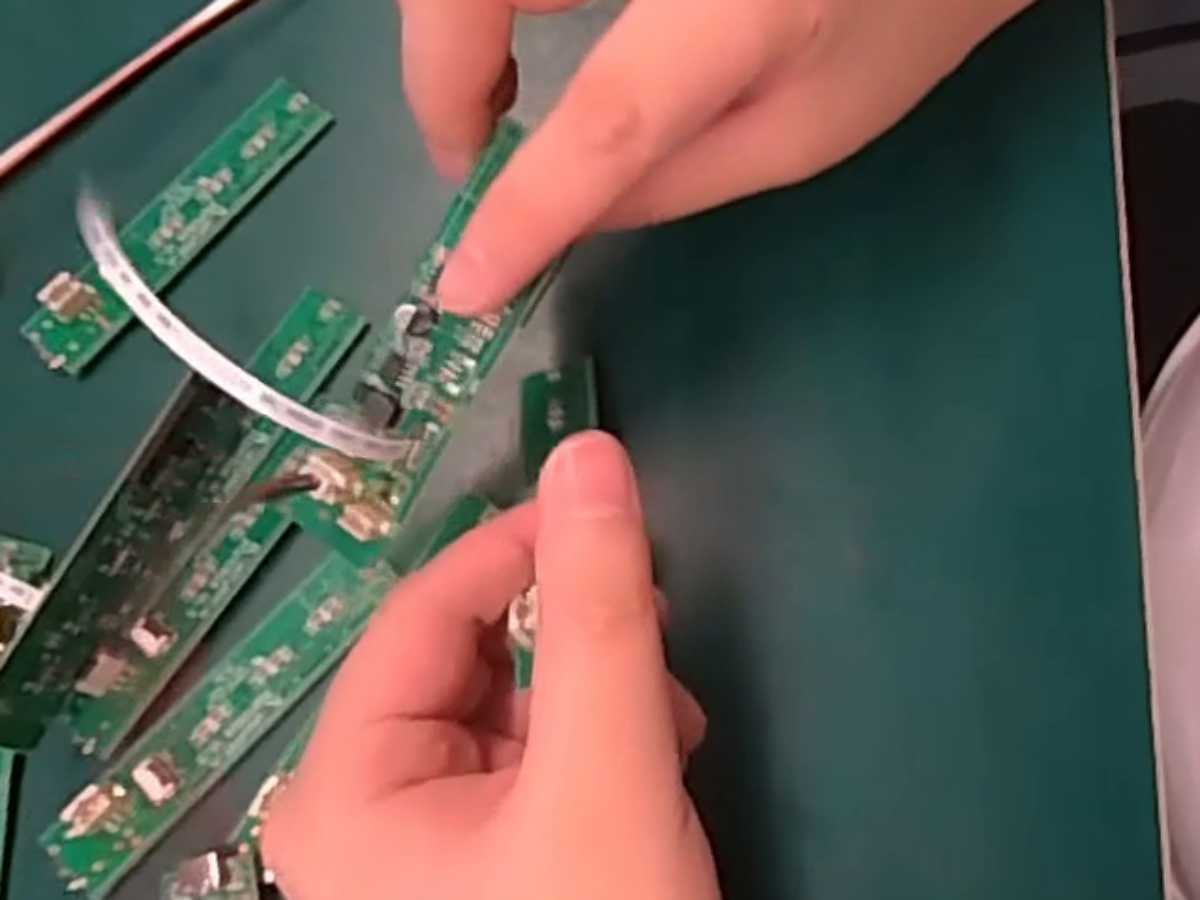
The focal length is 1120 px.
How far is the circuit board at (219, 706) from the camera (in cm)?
22.8
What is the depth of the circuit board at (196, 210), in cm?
25.9
